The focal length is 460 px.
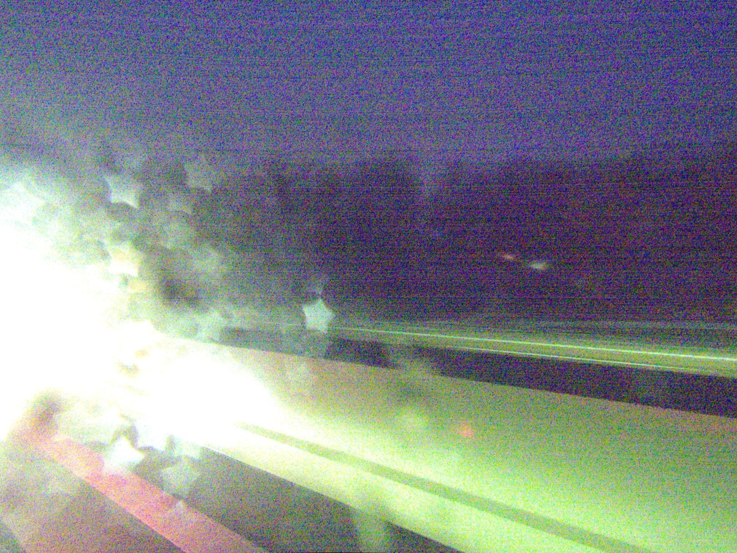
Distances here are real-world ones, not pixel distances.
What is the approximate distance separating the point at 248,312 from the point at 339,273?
455 inches

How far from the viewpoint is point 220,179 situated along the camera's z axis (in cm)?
245

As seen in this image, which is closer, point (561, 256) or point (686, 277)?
point (686, 277)

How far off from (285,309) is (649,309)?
31.2 m

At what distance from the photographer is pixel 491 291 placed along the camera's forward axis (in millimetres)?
36153

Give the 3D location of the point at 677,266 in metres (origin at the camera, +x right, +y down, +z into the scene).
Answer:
(21.63, -0.68, 33.84)

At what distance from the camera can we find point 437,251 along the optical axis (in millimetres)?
40044

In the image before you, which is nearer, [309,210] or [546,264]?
[546,264]

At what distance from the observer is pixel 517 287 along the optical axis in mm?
36256

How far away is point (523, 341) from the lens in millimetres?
17964

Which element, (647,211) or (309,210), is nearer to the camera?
(647,211)

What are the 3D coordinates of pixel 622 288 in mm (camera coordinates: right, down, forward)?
(15954, 730, 30108)

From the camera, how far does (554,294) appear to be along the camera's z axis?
34.9 metres

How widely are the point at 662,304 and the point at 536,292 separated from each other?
8595 mm

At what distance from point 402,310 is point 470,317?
8325 millimetres

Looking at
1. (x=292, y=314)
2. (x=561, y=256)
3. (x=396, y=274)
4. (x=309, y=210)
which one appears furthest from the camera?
(x=309, y=210)

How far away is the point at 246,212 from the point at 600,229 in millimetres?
51158

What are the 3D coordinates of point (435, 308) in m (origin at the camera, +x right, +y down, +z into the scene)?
(5.36, 2.52, 37.62)

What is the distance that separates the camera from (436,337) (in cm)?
2000

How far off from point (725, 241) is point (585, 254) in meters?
9.41

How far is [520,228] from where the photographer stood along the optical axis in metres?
41.6

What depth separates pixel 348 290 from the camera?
4403 cm

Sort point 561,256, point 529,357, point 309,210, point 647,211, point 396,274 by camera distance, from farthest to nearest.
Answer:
point 309,210
point 396,274
point 561,256
point 647,211
point 529,357
